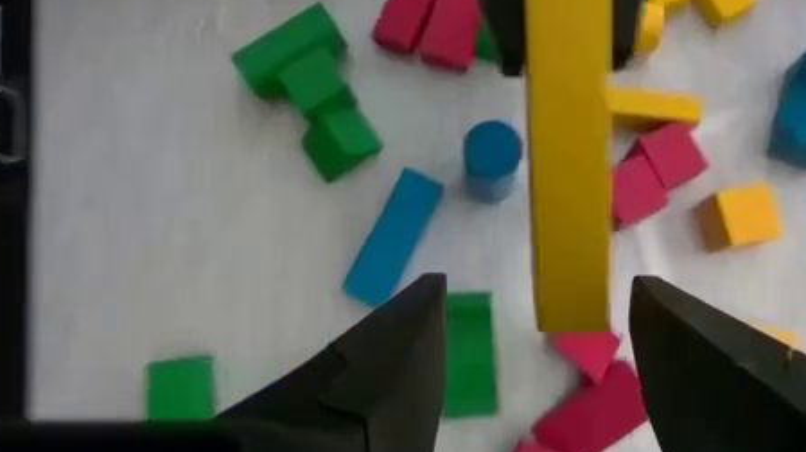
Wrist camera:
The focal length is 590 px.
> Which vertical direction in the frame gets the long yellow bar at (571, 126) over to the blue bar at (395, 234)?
down
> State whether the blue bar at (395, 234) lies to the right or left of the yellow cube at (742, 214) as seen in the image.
left
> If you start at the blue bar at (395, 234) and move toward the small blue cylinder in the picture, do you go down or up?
up
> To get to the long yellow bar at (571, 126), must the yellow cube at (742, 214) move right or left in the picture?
left
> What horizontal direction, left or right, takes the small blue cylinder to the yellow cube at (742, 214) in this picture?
right
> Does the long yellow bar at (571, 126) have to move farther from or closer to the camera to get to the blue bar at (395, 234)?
farther
